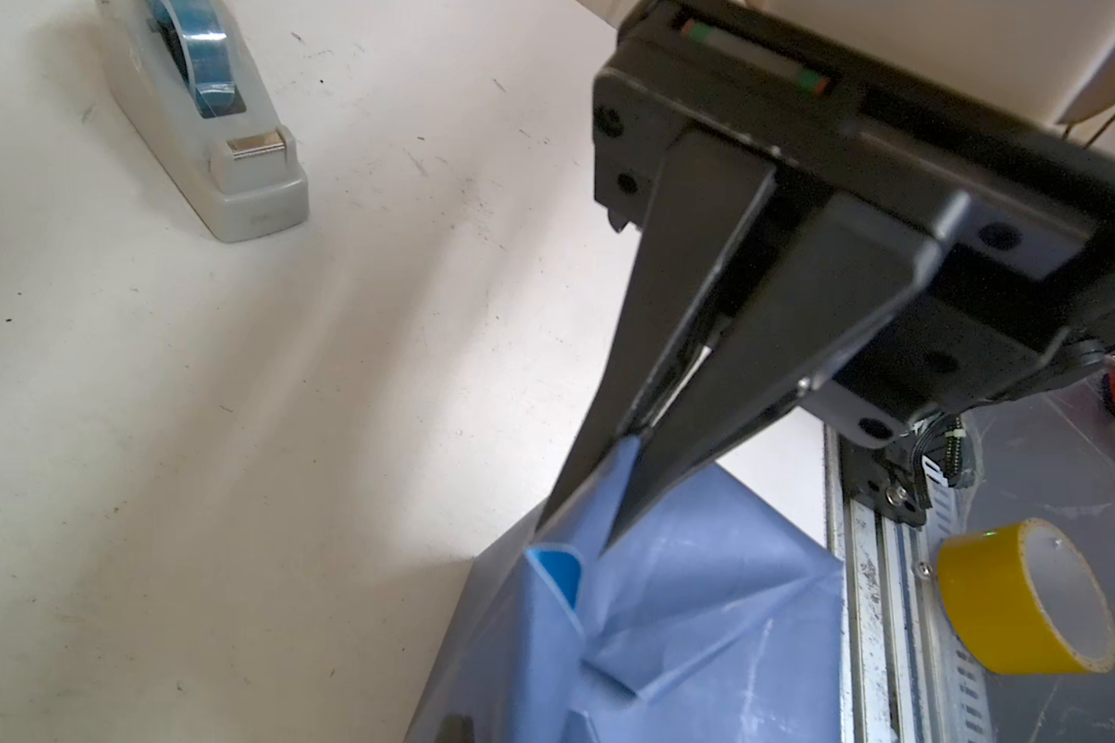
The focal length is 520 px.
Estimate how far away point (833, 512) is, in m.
0.357
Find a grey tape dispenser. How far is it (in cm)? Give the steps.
Pixel: (205, 120)
Opposite edges: (137, 132), (259, 73)
Apparent size = sqrt((259 - 137)^2 + (132 - 73)^2) = 136 px
Physical size: about 6.6 cm
Depth = focal length * physical size / apparent size = 520 * 6.6 / 136 = 25.2 cm
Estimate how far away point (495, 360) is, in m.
0.296
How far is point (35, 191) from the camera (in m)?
0.236
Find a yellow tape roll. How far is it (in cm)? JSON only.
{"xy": [1028, 599], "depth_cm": 32.0}
